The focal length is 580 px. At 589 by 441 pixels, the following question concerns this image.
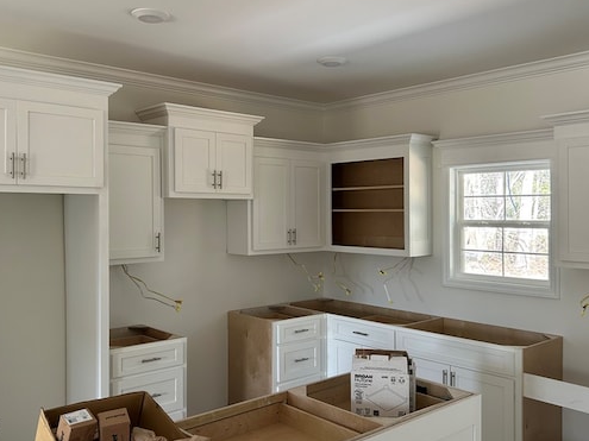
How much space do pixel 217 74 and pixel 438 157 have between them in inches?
69.8

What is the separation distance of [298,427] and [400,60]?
97.3 inches

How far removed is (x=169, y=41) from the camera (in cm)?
335

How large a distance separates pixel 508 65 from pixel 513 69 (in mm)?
47

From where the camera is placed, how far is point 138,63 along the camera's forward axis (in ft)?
12.6

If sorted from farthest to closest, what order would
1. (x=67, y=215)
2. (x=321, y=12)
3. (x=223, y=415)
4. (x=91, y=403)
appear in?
1. (x=67, y=215)
2. (x=321, y=12)
3. (x=223, y=415)
4. (x=91, y=403)

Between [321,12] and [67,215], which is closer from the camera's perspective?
[321,12]

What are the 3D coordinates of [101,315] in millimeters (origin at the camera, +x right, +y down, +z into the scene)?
(-1121, 553, 3342)

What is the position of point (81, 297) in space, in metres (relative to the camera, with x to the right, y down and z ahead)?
(-1.31, 0.48, 3.53)

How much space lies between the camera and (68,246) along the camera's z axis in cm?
370

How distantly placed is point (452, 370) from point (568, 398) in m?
0.72

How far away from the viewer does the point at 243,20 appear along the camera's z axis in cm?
302

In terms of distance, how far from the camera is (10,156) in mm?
2890

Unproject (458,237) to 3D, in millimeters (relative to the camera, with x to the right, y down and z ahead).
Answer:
(1239, 125, 4413)

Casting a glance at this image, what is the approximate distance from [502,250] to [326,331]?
147 cm

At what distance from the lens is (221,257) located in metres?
4.64

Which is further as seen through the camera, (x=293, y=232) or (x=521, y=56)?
(x=293, y=232)

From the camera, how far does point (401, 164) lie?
14.5 ft

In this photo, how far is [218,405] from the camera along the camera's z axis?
15.3ft

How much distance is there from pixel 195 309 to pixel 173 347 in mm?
734

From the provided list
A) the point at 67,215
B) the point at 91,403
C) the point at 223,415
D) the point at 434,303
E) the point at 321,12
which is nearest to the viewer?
the point at 91,403

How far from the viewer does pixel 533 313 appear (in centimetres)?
396

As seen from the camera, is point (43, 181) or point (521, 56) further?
point (521, 56)
